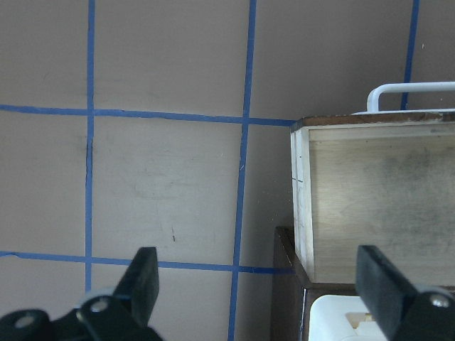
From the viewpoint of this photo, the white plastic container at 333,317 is 11.1 in away.
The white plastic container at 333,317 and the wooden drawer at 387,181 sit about 7.4 in from each other.
